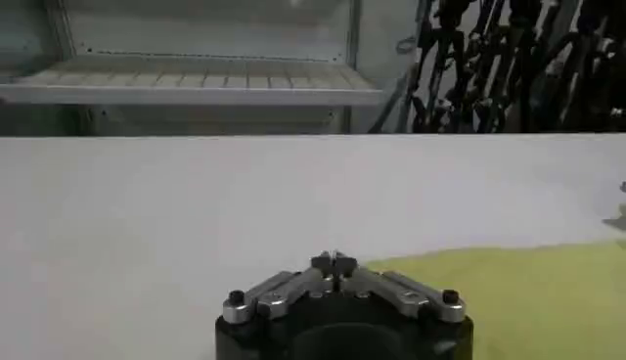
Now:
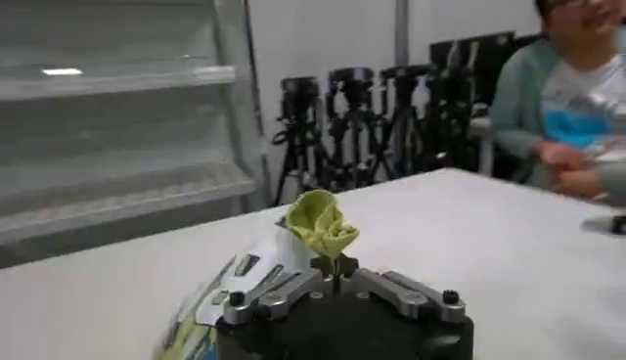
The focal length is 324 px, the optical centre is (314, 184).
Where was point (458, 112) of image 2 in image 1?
out of view
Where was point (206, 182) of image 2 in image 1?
[321, 80]
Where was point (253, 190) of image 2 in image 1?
[377, 102]
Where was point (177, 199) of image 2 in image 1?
[292, 93]
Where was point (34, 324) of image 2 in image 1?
[195, 242]
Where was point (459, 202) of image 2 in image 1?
out of view
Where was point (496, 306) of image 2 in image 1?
out of view
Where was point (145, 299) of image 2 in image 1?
[353, 246]
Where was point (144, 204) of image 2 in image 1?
[254, 92]
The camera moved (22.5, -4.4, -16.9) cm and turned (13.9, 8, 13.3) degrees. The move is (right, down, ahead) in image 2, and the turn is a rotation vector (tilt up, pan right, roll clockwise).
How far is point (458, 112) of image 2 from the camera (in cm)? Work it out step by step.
In image 1: out of view, so can't triangulate
Depth: about 150.5 cm
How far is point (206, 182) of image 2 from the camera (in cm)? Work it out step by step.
In image 1: (321, 80)
Lens distortion: small
With the camera's turn undone = (321, 80) rotated by (-13.9, -8, -13.3) degrees = (262, 167)
Disparity in x = 262 - 206 = 56 px
Pixels from centre = 262 - 314 = -52 px
Depth = (focal length * move right - pixels from centre * move ahead) / disparity = (324 * 22.5 - (-52) * (-16.9)) / 56 = (7290 - 878.8) / 56 = 6411.2 / 56 = 114.5 cm
